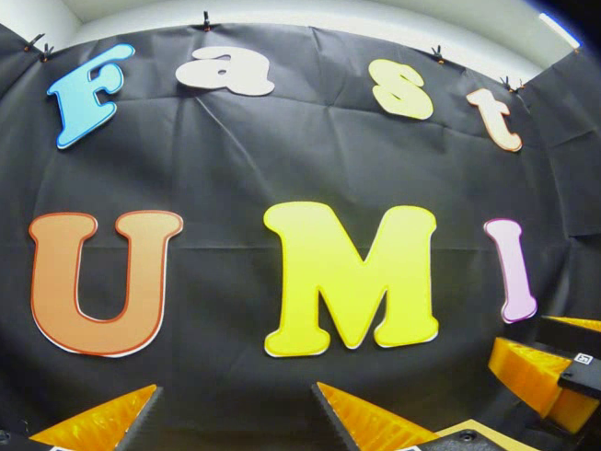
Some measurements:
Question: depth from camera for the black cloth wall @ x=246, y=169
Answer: 51.5 cm

